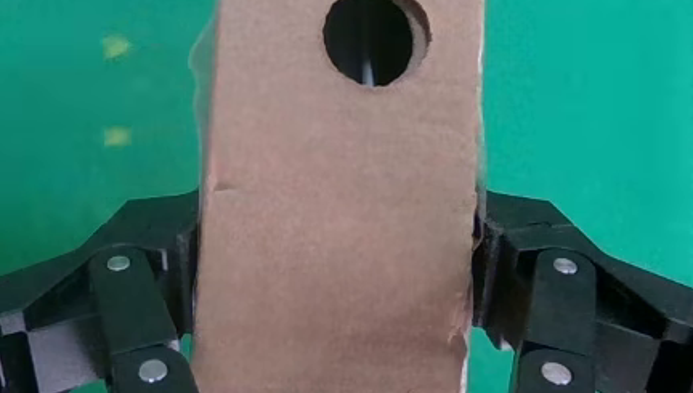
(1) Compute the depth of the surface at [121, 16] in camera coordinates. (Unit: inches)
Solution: 17.3 in
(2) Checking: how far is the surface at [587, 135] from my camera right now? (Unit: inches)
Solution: 19.4 in
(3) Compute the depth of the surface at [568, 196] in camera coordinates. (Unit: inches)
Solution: 19.1 in
